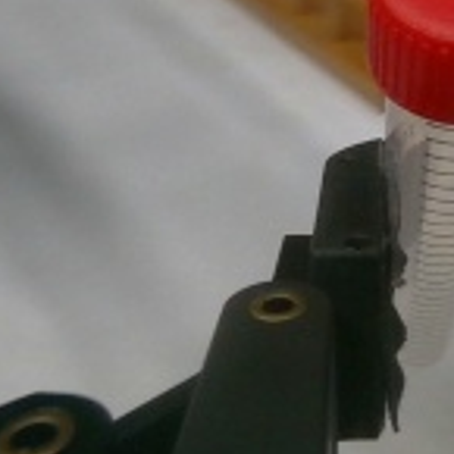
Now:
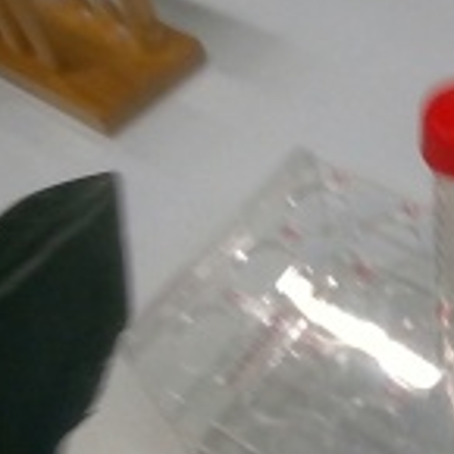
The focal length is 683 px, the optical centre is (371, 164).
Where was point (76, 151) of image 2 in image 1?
[350, 122]
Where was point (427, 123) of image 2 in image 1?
out of view
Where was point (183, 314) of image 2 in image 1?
out of view
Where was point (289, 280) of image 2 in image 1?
out of view
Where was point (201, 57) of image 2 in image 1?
out of view
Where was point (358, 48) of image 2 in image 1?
out of view
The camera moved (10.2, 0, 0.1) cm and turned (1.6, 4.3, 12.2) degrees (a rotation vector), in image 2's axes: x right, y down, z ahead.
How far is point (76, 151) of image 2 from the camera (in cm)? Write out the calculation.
Match in image 1: (350, 122)
Lens distortion: small
Corrected for the turn = (350, 122) rotated by (-1.6, -4.3, -12.2) degrees = (292, 152)
Shift in x = 292 − 76 = 216 px
Pixels from centre = 292 − 371 = -79 px
Depth = (focal length × move right − pixels from centre × move ahead) ÷ shift = (683 × 10.2 − (-79) × 0.1) ÷ 216 = (6966.6 − (-7.9)) ÷ 216 = 6974.5 ÷ 216 = 32.3 cm
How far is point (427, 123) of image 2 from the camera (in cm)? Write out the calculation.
Match in image 1: out of view, so can't triangulate
Estimated depth ≈ 13.7 cm
